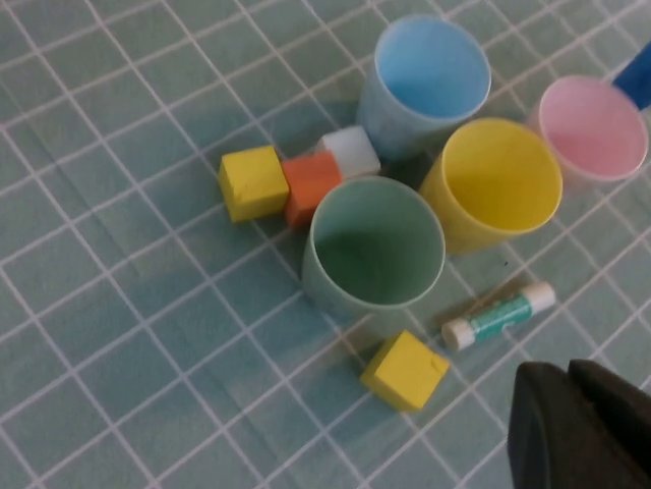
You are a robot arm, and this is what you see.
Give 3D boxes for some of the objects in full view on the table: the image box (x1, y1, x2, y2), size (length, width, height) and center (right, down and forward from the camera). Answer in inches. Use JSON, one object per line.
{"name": "yellow cube", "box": [360, 331, 449, 411], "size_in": [1.5, 1.4, 1.4], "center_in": [1.8, 3.2, 15.0]}
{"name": "yellow cube", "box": [219, 146, 289, 222], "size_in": [1.5, 1.4, 1.5], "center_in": [-1.9, -1.4, 15.8]}
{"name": "green cup", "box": [302, 176, 445, 317], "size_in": [2.8, 2.7, 3.4], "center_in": [0.8, 0.5, 14.7]}
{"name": "blue cup", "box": [357, 15, 490, 160], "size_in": [2.9, 2.8, 3.4], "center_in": [2.3, -3.7, 16.6]}

